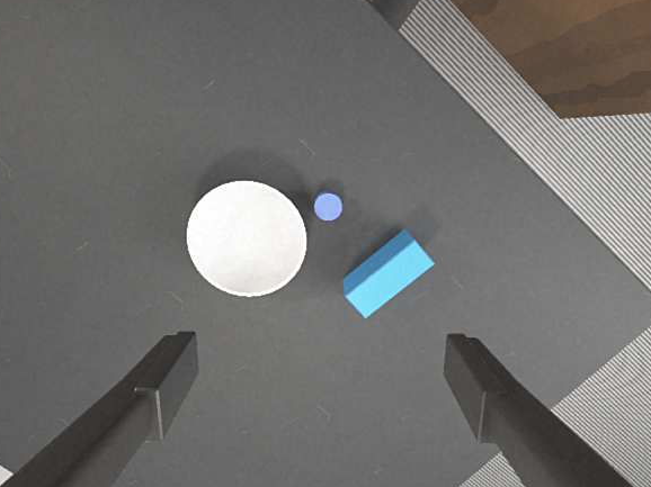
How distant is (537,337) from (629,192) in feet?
3.05

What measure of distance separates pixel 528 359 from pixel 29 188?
0.60 metres

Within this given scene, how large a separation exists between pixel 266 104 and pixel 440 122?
18.2cm

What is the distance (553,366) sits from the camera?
0.49 m

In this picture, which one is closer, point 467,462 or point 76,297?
point 76,297

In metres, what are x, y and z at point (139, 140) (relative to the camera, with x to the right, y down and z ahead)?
(-0.196, -0.109, 0.421)

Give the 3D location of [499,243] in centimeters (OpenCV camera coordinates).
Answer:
(19.5, 0.0, 45.3)

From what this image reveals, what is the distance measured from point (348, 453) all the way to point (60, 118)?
0.52 m

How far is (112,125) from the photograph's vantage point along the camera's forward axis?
417mm

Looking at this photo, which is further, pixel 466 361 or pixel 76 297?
pixel 76 297

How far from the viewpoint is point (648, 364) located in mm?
1285

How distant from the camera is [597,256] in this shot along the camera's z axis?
0.46m

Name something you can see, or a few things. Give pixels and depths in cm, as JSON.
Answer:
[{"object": "cylinder", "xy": [328, 206], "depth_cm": 42.1}, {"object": "bowl", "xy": [247, 239], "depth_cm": 44.6}, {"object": "block", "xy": [385, 273], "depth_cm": 40.7}]

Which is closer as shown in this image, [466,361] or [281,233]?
[466,361]

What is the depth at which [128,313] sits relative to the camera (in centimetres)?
47.3

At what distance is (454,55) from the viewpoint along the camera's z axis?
1.04 meters

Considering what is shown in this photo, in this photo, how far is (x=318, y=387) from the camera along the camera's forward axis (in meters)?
0.50

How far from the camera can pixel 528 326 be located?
480 millimetres
